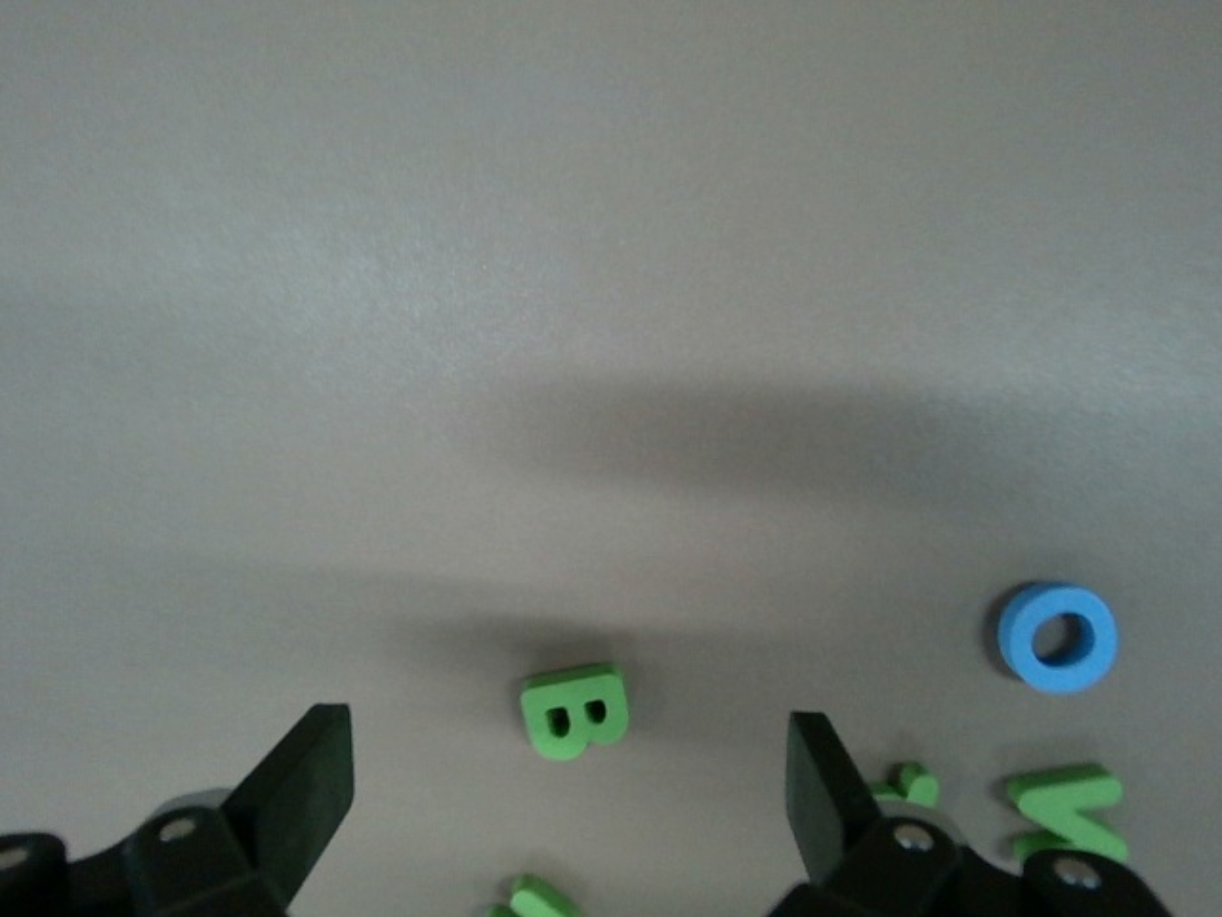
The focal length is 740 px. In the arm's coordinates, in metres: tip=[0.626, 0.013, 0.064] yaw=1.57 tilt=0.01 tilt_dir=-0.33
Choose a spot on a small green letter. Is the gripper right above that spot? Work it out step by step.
Small green letter: pixel (575, 707)
Going straight down, the gripper lands at: (584, 646)
Gap right in the picture ~ -0.003 m
Gap up in the picture ~ -0.017 m
Picture right, in the arm's axes = (cos(yaw), sin(yaw)) = (cos(1.57), sin(1.57)) = (0.001, 1.000)
Picture up, in the arm's axes = (-sin(yaw), cos(yaw)) = (-1.000, 0.001)
Move = gap right * picture right + gap up * picture up = -0.003 * (0.001, 1.000) + (-0.017) * (-1.000, 0.001) = (0.017, -0.003) m
Target = tip + move = (0.626, 0.013) + (0.017, -0.003) = (0.643, 0.010) m
Length of the move = sqrt(0.017**2 + (-0.003)**2) = 0.017 m
Lined up (within 0.02 m)? 0.017 < 0.02, so yes
